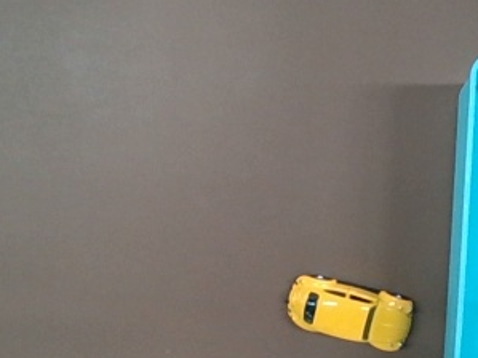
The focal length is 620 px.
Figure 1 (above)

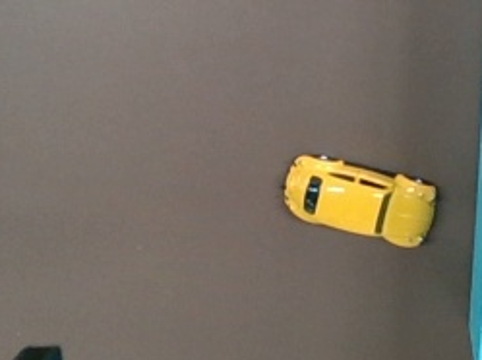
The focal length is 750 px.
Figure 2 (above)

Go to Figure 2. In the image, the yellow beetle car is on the right.
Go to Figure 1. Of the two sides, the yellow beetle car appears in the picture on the right.
